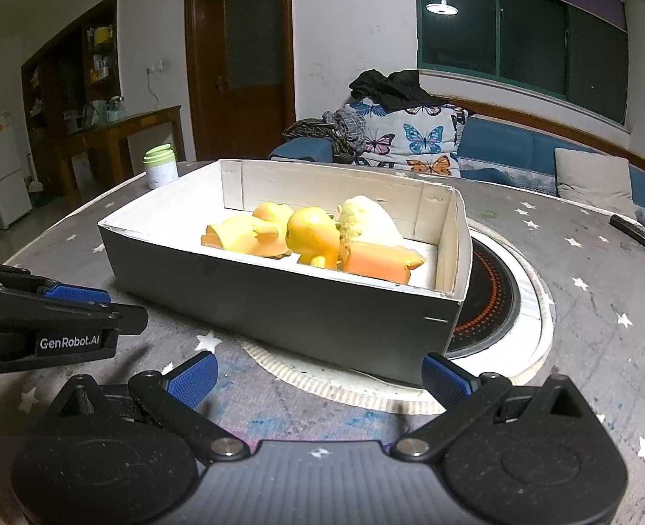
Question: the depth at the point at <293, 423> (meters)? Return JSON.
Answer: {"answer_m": 0.16}

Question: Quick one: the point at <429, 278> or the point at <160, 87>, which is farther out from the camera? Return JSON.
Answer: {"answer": "point at <160, 87>"}

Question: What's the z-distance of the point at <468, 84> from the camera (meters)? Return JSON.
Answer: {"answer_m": 1.93}

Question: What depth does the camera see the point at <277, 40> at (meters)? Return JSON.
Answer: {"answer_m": 1.91}

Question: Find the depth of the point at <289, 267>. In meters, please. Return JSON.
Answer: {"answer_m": 0.17}

